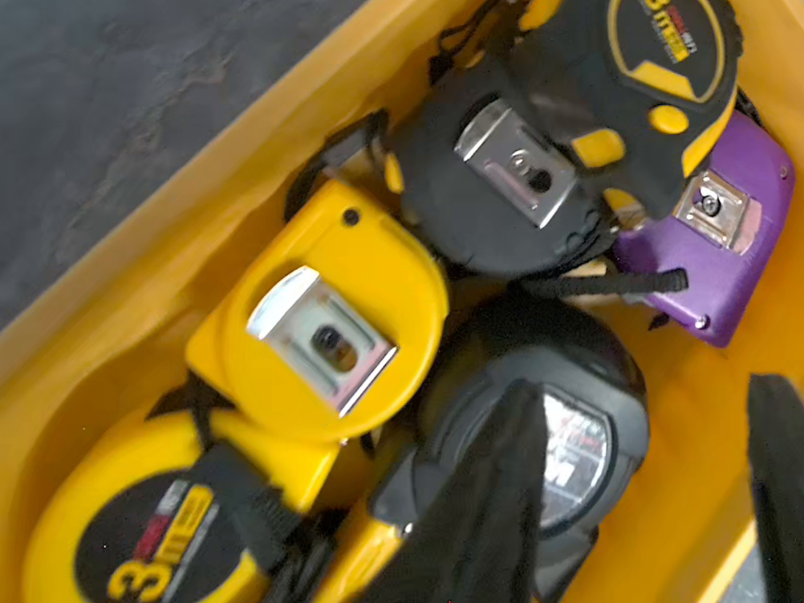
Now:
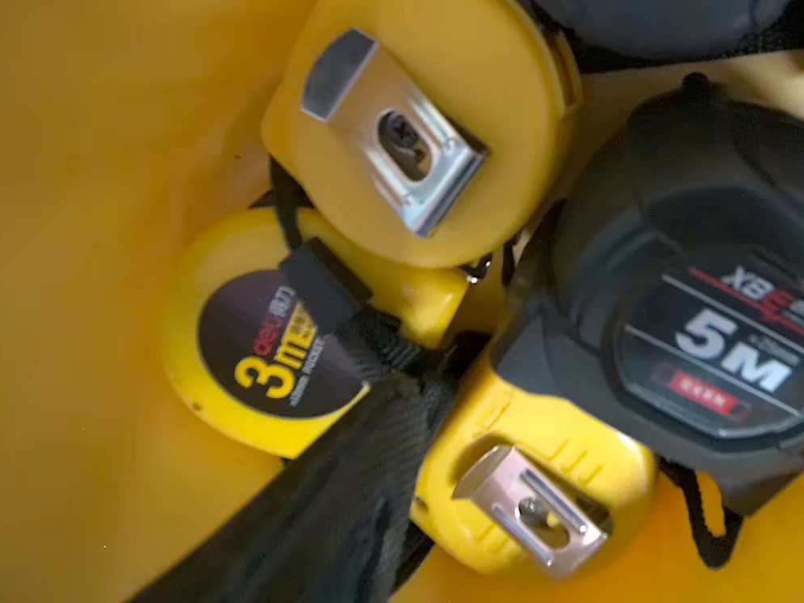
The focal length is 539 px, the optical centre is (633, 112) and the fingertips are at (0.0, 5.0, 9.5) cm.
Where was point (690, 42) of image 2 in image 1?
[532, 266]
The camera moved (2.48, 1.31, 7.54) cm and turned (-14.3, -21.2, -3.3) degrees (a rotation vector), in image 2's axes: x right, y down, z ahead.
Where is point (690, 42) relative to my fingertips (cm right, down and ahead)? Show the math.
Same point in image 1: (532, 266)
Lens distortion: small, but non-square pixels can throw off triangulation
Estimated depth ~ 8.8 cm
Right of the camera = (x - centre x) * depth / focal length = (690 - 633) * 8.8 / 539 = 0.9 cm
Down from the camera = (y - centre y) * depth / focal length = (42 - 112) * 8.8 / 539 = -1.1 cm
From the fingertips = (right, down, depth) - fingertips = (0.9, -1.1, 8.8) - (0.0, 5.0, 9.5) = (0.9, -6.1, -0.7) cm
If I closed now, would that point be between the fingertips? no
